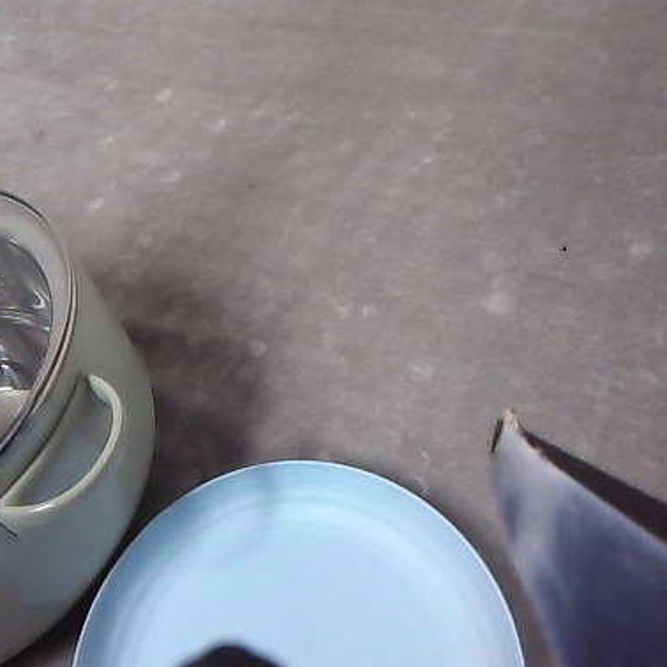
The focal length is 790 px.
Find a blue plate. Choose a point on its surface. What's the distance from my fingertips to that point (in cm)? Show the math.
Where the fingertips would meet: pixel (216, 440), depth ~ 13.4 cm
Blue plate: pixel (318, 567), depth ~ 39.6 cm
Forward = object depth - fingertip depth = 39.6 - 13.4 = 26.2 cm
Right of the fingertips ~ 5.0 cm
Down from the fingertips ~ 11.3 cm
Distance = sqrt(forward**2 + right**2 + down**2) = sqrt(26.2**2 + 5.0**2 + 11.3**2) = 29.0 cm
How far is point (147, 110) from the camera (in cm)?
69.8
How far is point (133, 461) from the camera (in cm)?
40.0
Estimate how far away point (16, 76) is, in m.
0.798
